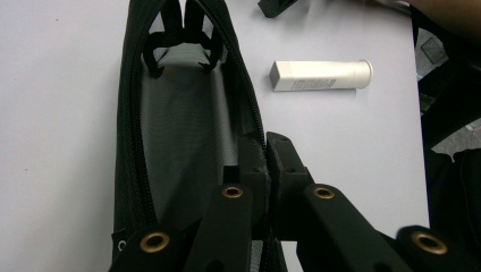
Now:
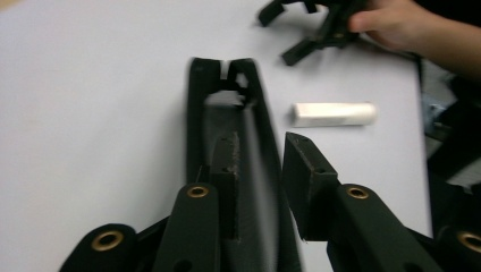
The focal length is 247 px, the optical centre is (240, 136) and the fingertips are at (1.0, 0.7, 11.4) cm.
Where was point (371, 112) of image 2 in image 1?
[366, 74]
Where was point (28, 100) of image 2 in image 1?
out of view
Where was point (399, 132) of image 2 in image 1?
[396, 97]
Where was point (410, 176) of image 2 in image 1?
[407, 148]
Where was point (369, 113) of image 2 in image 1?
[363, 75]
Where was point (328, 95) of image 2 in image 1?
[315, 52]
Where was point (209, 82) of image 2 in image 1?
[166, 30]
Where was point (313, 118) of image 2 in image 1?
[298, 80]
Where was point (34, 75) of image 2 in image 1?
out of view
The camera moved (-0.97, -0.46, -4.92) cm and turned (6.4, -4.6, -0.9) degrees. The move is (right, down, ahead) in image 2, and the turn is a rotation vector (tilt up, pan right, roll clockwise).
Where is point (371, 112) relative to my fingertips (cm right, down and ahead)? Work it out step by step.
In image 1: (366, 74)
Lens distortion: small
Corrected for the turn = (366, 74) rotated by (-6.4, 4.6, 0.9) degrees = (390, 103)
Disparity in x = 390 - 371 = 19 px
Pixels from centre = 390 - 240 = 150 px
Depth = (focal length × move right - pixels from centre × move ahead) / disparity = (247 × (-0.97) - 150 × (-4.92)) / 19 = (-239.59 - (-738)) / 19 = 498.41 / 19 = 26.2 cm
Right of the camera = (x - centre x) × depth / focal length = (371 - 240) × 26.2 / 247 = 13.9 cm
Down from the camera = (y - centre y) × depth / focal length = (112 - 136) × 26.2 / 247 = -2.5 cm
From the fingertips = (right, down, depth) - fingertips = (13.9, -2.5, 26.2) - (1.0, 0.7, 11.4) = (12.9, -3.2, 14.8) cm
Between the fingers? no
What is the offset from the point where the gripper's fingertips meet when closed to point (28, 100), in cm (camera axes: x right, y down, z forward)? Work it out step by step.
In image 1: out of view, so can't triangulate
Estimated depth ≈ 23.2 cm
Right of the camera ≈ -20.1 cm
Down from the camera ≈ -3.4 cm
From the fingertips = (right, down, depth) - fingertips = (-20.1, -3.4, 23.2) - (1.0, 0.7, 11.4) = (-21.1, -4.1, 11.8) cm
Between the fingers? no
